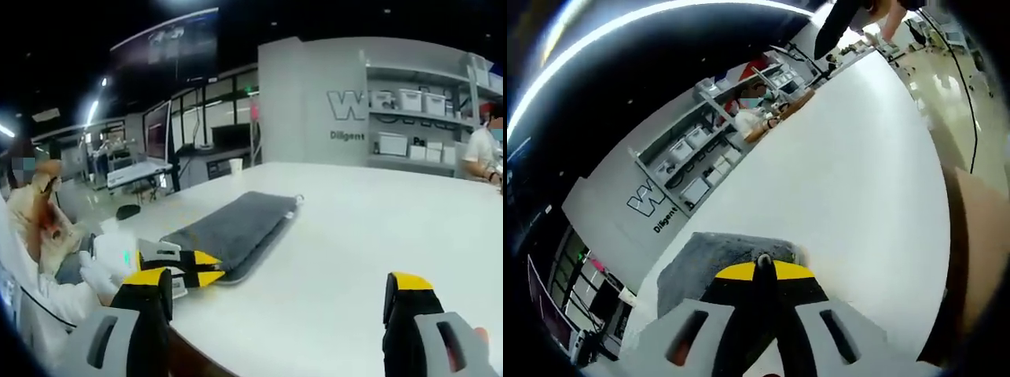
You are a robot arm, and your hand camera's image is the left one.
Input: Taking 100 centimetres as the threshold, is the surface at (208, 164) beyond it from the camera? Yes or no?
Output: yes
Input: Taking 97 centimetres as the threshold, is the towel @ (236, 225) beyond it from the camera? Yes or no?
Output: no
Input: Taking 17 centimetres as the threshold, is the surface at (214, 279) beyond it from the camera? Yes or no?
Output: yes
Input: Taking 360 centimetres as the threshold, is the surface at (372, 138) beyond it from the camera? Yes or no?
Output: no
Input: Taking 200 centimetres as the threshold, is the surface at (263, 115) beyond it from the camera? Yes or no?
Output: yes
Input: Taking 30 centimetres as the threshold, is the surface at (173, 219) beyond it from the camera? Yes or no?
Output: yes
